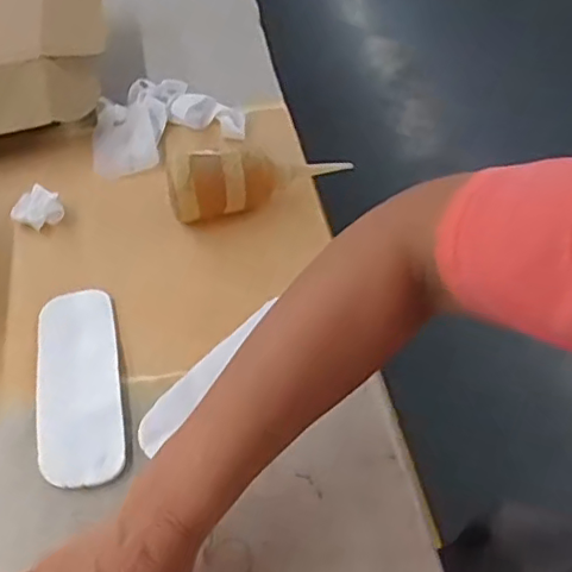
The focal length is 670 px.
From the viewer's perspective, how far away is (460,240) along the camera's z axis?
350 millimetres

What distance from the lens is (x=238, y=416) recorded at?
0.399 m

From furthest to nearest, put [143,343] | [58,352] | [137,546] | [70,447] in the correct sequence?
[143,343] → [58,352] → [70,447] → [137,546]

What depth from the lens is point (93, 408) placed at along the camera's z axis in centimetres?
48.7

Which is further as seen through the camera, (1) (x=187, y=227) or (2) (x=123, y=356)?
(1) (x=187, y=227)

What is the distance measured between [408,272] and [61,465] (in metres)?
0.272

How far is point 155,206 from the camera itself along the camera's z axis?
652mm

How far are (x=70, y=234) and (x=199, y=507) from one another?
362 mm

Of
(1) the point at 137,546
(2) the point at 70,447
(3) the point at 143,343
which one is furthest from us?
(3) the point at 143,343

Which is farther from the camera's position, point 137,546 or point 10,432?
point 10,432

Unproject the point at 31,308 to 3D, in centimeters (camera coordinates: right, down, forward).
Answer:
(-23.1, 2.0, 58.2)

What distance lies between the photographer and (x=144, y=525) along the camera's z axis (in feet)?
1.194

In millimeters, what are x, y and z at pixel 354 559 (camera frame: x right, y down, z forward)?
(42, 176, 438)

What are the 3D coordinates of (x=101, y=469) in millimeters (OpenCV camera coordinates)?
(-133, 132, 465)

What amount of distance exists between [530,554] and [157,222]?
419 mm

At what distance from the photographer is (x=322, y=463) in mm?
490

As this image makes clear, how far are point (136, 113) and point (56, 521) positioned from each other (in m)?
0.451

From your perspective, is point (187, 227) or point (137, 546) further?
point (187, 227)

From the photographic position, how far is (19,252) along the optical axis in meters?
0.628

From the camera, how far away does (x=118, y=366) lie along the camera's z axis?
1.745 ft

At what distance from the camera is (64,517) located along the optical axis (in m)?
0.448

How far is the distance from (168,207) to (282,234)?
113 mm

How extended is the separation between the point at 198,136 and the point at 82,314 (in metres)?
0.282
